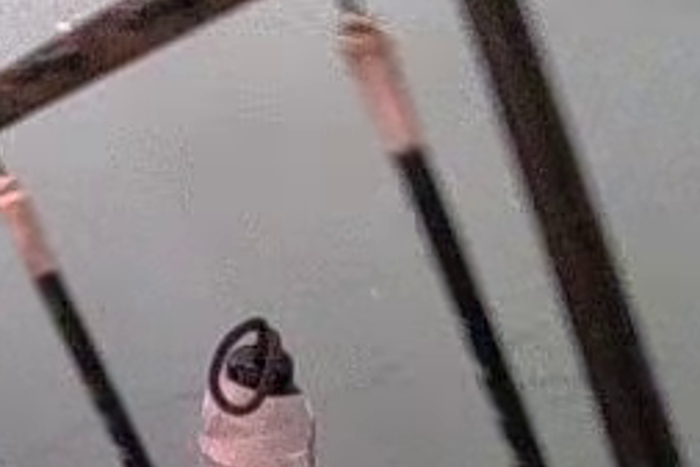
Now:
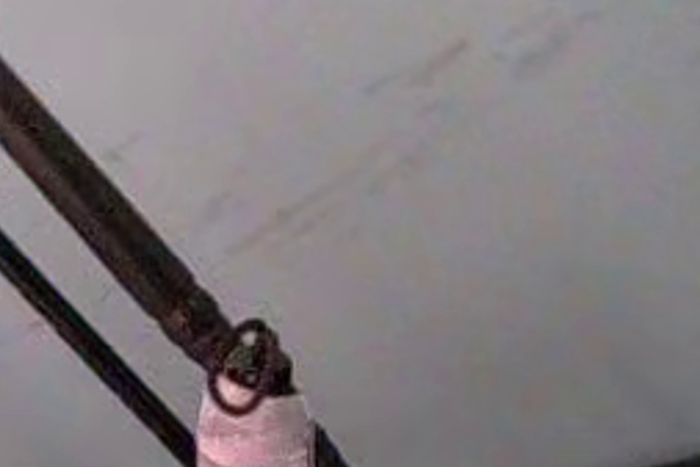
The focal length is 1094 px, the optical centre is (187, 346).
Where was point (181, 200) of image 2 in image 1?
hidden
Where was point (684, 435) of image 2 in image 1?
out of view
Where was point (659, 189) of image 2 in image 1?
out of view
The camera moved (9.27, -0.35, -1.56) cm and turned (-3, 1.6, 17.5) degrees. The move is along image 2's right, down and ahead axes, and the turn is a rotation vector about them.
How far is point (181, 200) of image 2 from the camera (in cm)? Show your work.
In image 1: hidden, so can't triangulate
Estimated depth ≈ 43.6 cm
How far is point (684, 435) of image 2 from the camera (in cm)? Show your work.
In image 1: out of view, so can't triangulate
Estimated depth ≈ 40.6 cm
